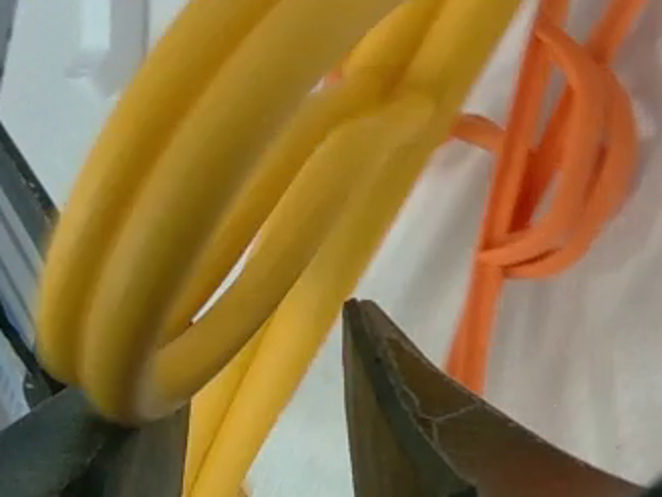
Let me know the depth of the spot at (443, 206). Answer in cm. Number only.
28.4
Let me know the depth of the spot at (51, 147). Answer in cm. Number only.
49.0
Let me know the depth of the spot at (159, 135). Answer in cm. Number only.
8.1
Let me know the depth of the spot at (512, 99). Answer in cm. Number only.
23.3
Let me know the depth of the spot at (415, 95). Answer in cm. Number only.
12.9
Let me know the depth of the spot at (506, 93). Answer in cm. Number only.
25.9
